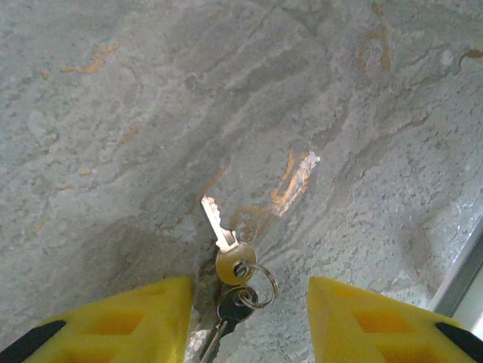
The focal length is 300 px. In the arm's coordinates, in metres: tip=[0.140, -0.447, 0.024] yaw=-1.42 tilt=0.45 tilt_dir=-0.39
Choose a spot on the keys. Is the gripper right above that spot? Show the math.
Keys: at (232, 261)
Spot straight below the gripper: (246, 287)
Offset right in the image ≈ -0.004 m
Offset up in the image ≈ 0.009 m
Image right, in the arm's axes = (cos(yaw), sin(yaw)) = (cos(-1.42), sin(-1.42)) = (0.150, -0.989)
Image up, in the arm's axes = (-sin(yaw), cos(yaw)) = (0.989, 0.150)
Move = offset right × image right + offset up × image up = -0.004 × (0.150, -0.989) + 0.009 × (0.989, 0.150) = (0.008, 0.005) m
Target = tip + move = (0.140, -0.447) + (0.008, 0.005) = (0.148, -0.442) m
Length of the move = √(0.008² + 0.005²) = 0.009 m
Lined up (within 0.02 m)? 0.009 < 0.02, so yes
